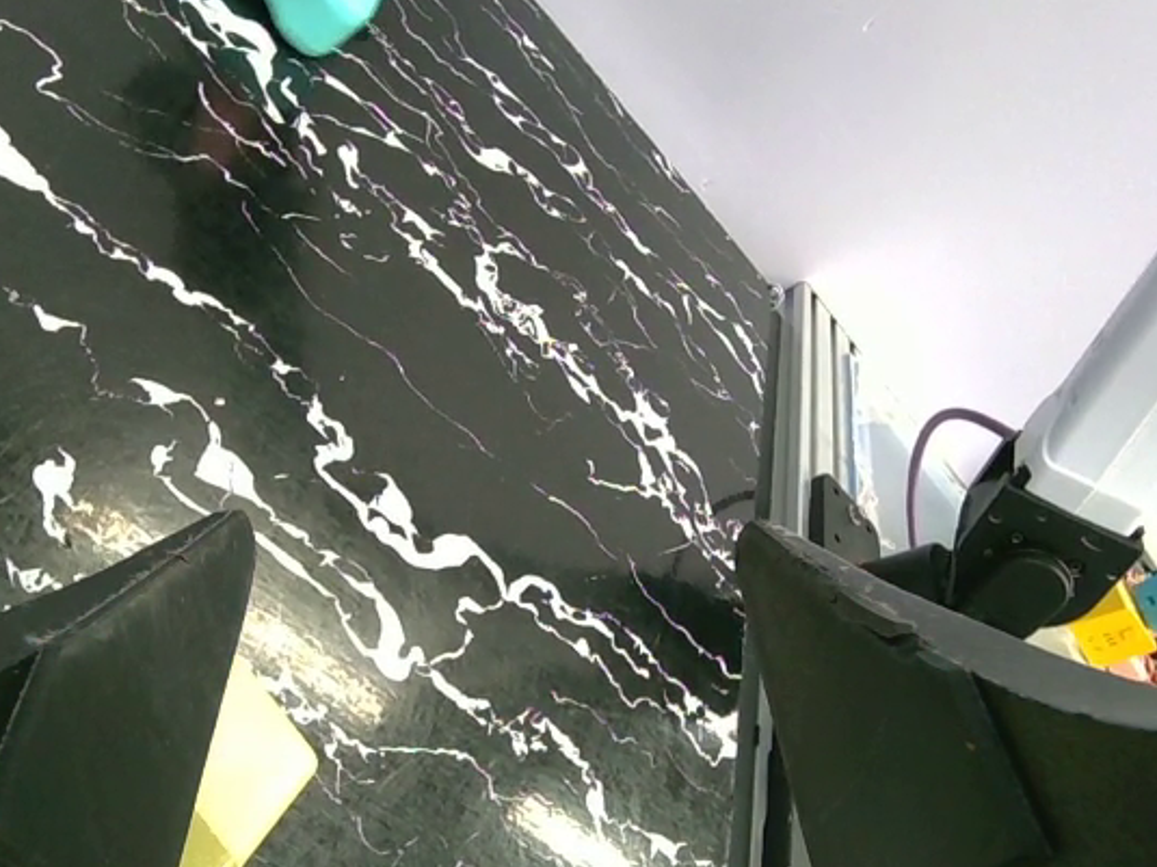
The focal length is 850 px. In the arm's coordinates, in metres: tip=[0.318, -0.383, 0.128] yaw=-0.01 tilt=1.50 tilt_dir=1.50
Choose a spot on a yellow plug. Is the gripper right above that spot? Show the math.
Yellow plug: pixel (260, 764)
Spot straight below the gripper: (248, 674)
Error right in the image ≈ 0.007 m
Error up in the image ≈ -0.020 m
Image right, in the arm's axes = (cos(yaw), sin(yaw)) = (cos(-0.01), sin(-0.01)) = (1.000, -0.010)
Image up, in the arm's axes = (-sin(yaw), cos(yaw)) = (0.010, 1.000)
Move = error right × image right + error up × image up = 0.007 × (1.000, -0.010) + (-0.020) × (0.010, 1.000) = (0.007, -0.020) m
New position = tip + move = (0.318, -0.383) + (0.007, -0.020) = (0.325, -0.403) m
Distance to move = √(0.007² + (-0.020)²) = 0.021 m
Lined up (within 0.02 m)? 0.021 ≥ 0.02, so no
